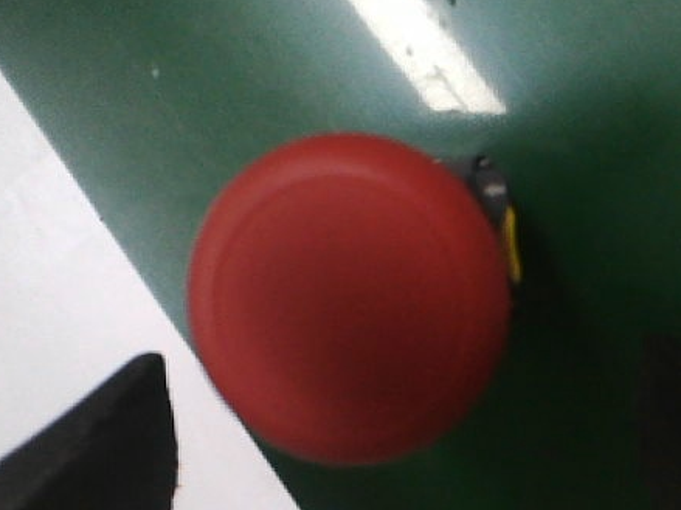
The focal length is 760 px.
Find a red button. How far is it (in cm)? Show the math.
Position in the image: (348, 287)
Opposite edges: (260, 160), (436, 436)
Size in pixels = √((436 − 260)² + (436 − 160)²) = 327 px
Physical size ≈ 4.1 cm
Depth = focal length × physical size ÷ size in pixels = 760 × 4.1 ÷ 327 = 9.5 cm
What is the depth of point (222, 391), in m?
0.098
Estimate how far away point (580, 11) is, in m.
0.153
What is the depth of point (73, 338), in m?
0.247
